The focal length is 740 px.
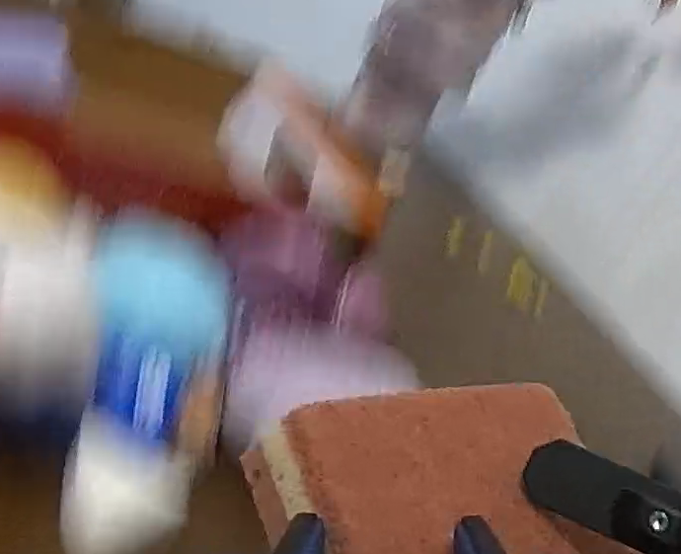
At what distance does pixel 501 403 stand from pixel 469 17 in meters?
0.633

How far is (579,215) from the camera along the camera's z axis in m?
0.855

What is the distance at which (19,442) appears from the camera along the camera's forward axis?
23.6 cm

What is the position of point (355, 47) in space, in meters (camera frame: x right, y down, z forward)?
(0.022, -0.398, 1.242)

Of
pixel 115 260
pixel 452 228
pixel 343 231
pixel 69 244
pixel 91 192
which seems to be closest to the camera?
pixel 69 244

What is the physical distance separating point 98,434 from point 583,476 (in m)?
0.156

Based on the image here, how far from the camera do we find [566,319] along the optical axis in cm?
70.7

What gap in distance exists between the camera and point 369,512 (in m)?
0.154

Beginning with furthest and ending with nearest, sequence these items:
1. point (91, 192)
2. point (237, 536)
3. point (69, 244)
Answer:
1. point (91, 192)
2. point (237, 536)
3. point (69, 244)

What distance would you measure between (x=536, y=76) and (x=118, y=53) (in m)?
0.605

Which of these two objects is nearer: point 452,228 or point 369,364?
point 369,364

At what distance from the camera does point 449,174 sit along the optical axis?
0.924 metres

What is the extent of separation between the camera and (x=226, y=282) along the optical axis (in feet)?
1.079

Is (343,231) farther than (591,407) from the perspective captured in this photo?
No

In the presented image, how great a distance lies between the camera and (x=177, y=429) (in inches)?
10.10

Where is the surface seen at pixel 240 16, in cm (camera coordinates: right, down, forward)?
(-22.4, -57.4, 154.6)

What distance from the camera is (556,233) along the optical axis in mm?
875

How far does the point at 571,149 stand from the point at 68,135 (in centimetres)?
70.6

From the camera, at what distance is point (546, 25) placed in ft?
3.054

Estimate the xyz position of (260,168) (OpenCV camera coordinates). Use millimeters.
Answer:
(-58, -78, 528)

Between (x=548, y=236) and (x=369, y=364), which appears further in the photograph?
(x=548, y=236)

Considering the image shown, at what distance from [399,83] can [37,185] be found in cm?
56.2

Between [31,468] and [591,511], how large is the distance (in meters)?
0.181
